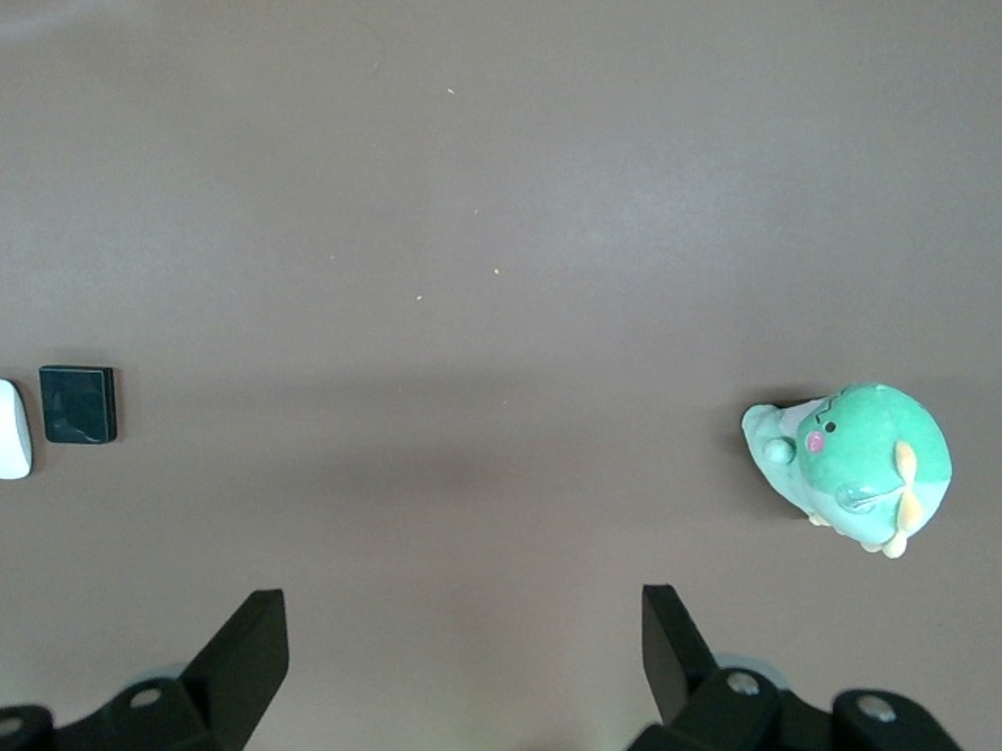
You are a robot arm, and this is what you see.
closer: the green plush dinosaur or the phone ... the green plush dinosaur
the phone breadth ... 7.6 cm
